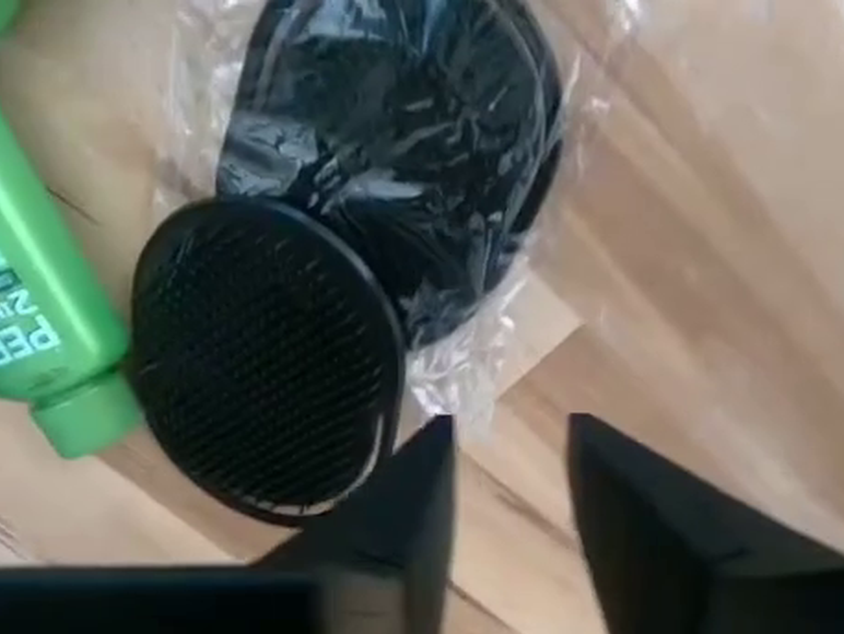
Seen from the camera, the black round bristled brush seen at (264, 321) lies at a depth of 5.5in.
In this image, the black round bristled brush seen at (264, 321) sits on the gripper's left.
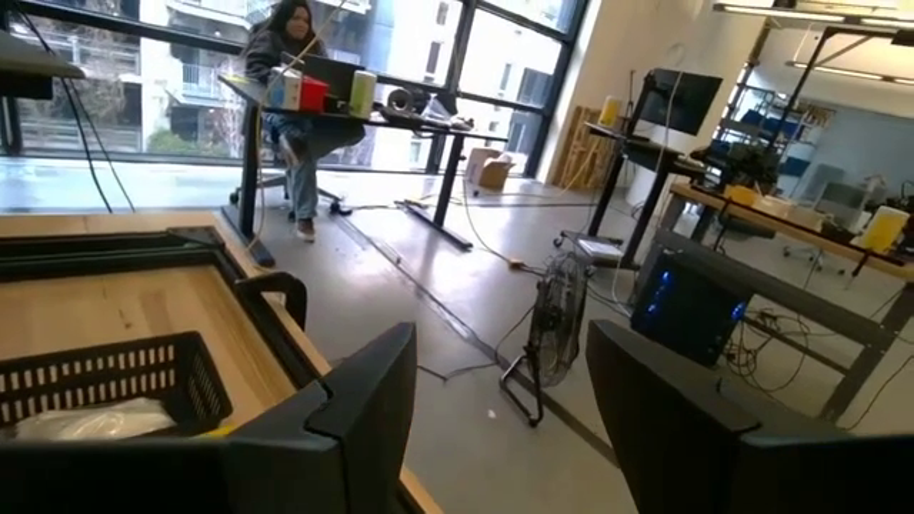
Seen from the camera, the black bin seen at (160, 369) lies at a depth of 15.4in.
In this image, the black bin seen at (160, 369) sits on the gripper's left.
